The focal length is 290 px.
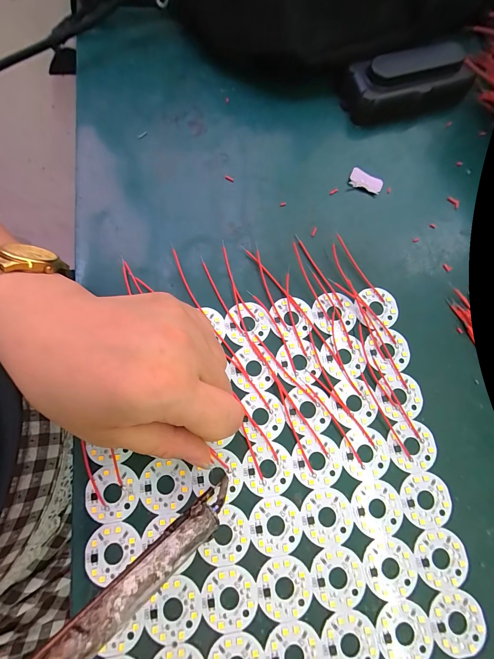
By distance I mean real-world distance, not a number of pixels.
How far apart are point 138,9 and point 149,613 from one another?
0.47 meters

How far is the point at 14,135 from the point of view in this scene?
17.86 inches

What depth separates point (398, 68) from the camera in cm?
22.6

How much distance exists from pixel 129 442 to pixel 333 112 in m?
0.30

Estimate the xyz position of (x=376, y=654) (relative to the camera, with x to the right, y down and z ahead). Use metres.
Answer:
(0.070, 0.174, 0.153)

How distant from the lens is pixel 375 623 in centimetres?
15.7

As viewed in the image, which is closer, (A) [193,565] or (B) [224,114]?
(A) [193,565]

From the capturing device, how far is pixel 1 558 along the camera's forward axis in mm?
214

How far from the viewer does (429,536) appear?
0.554 ft

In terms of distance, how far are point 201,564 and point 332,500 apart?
0.08 metres

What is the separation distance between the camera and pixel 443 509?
173 millimetres

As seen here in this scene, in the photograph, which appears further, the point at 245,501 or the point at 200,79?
the point at 200,79

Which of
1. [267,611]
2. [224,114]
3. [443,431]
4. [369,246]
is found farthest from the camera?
[224,114]

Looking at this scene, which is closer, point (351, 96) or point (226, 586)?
point (226, 586)

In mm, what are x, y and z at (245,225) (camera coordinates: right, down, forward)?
(-1, -79, 217)

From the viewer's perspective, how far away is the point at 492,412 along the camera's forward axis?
19.0cm

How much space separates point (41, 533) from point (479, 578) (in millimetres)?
310

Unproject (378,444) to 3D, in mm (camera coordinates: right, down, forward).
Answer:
(83, 73, 181)

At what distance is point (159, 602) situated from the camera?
15.6cm

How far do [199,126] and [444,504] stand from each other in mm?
326

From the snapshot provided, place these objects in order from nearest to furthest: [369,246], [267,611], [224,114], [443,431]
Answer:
[267,611], [443,431], [369,246], [224,114]

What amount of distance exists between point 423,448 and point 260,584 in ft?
0.41

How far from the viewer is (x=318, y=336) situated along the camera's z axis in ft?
0.65
